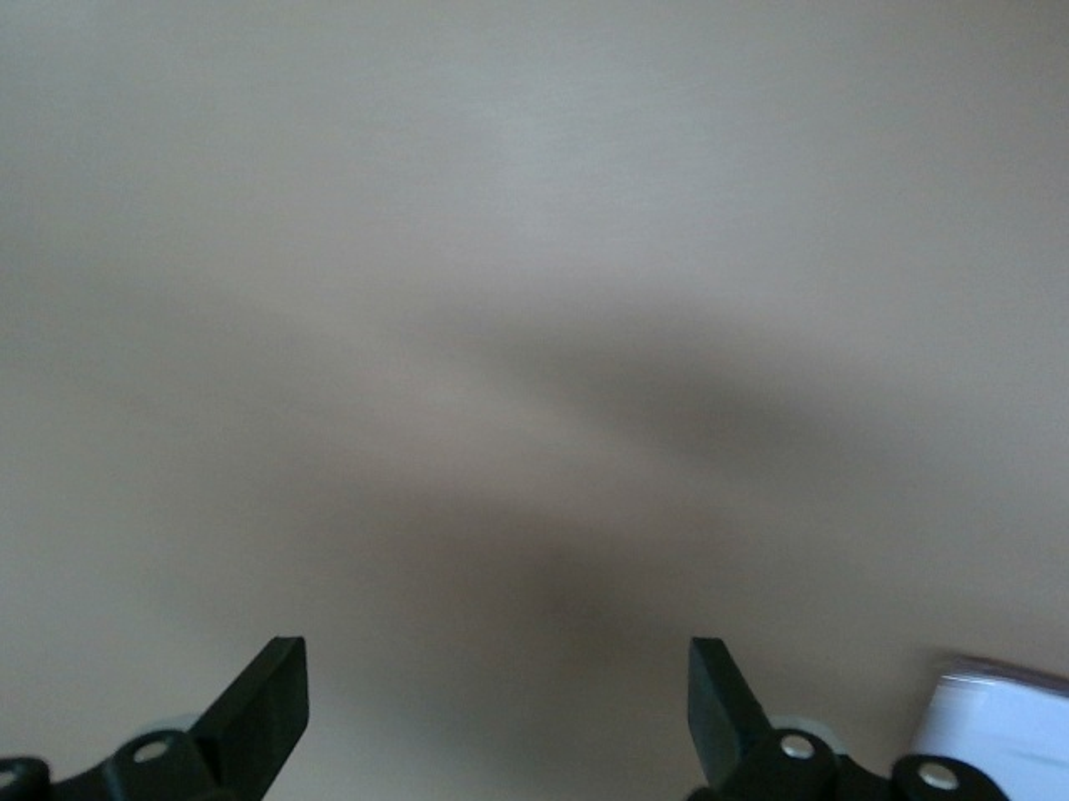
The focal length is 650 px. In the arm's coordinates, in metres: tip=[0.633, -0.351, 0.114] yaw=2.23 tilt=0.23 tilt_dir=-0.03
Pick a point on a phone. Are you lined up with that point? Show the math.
Phone: at (996, 716)
Where the gripper would land: (557, 476)
Offset right in the image ≈ 0.187 m
Offset up in the image ≈ -0.100 m
Image right, in the arm's axes = (cos(yaw), sin(yaw)) = (cos(2.23), sin(2.23)) = (-0.612, 0.790)
Image up, in the arm's axes = (-sin(yaw), cos(yaw)) = (-0.790, -0.612)
Move = offset right × image right + offset up × image up = 0.187 × (-0.612, 0.790) + (-0.100) × (-0.790, -0.612) = (-0.035, 0.209) m
Goal = tip + move = (0.633, -0.351) + (-0.035, 0.209) = (0.598, -0.142) m
Distance to move = √((-0.035)² + 0.209²) = 0.212 m
Lined up (within 0.02 m)? 0.212 ≥ 0.02, so no
